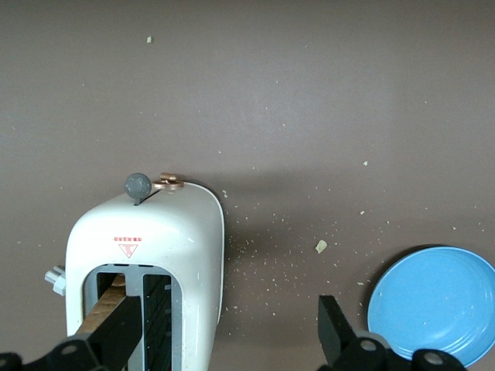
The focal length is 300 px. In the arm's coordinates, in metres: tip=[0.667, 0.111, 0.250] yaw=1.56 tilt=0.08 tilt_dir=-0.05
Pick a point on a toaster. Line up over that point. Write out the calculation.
Toaster: pixel (157, 239)
Spot straight below the gripper: (243, 201)
Error right in the picture ≈ -0.069 m
Error up in the picture ≈ 0.004 m
Picture right, in the arm's axes = (cos(yaw), sin(yaw)) = (cos(1.56), sin(1.56)) = (0.011, 1.000)
Picture up, in the arm's axes = (-sin(yaw), cos(yaw)) = (-1.000, 0.011)
Move = error right · picture right + error up · picture up = -0.069 · (0.011, 1.000) + 0.004 · (-1.000, 0.011) = (-0.005, -0.069) m
Target = tip + move = (0.667, 0.111) + (-0.005, -0.069) = (0.662, 0.042) m
Length of the move = √((-0.005)² + (-0.069)²) = 0.069 m
Lined up before moving (within 0.02 m)? 0.069 ≥ 0.02, so no
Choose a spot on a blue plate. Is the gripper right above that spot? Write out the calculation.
Blue plate: pixel (431, 301)
Spot straight below the gripper: (243, 201)
Error right in the picture ≈ 0.277 m
Error up in the picture ≈ -0.157 m
Picture right, in the arm's axes = (cos(yaw), sin(yaw)) = (cos(1.56), sin(1.56)) = (0.011, 1.000)
Picture up, in the arm's axes = (-sin(yaw), cos(yaw)) = (-1.000, 0.011)
Move = error right · picture right + error up · picture up = 0.277 · (0.011, 1.000) + (-0.157) · (-1.000, 0.011) = (0.160, 0.275) m
Target = tip + move = (0.667, 0.111) + (0.160, 0.275) = (0.827, 0.386) m
Length of the move = √(0.160² + 0.275²) = 0.318 m
Lined up (within 0.02 m)? 0.318 ≥ 0.02, so no
